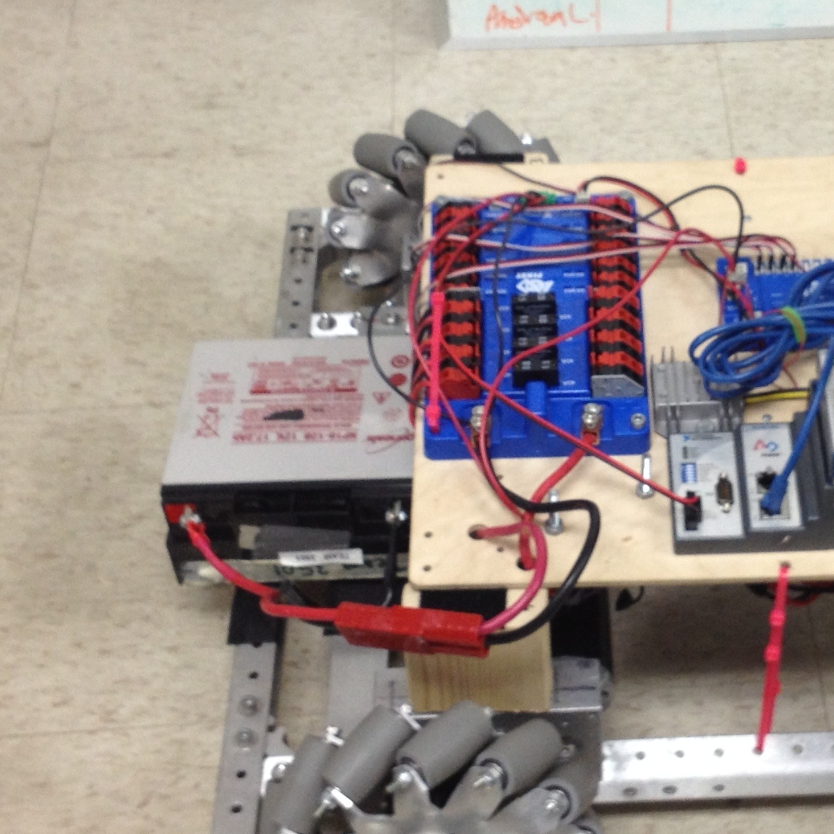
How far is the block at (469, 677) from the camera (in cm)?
131.5
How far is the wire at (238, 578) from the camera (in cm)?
136.8
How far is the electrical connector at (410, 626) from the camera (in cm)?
125.6
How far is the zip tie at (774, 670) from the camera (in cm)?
133.4
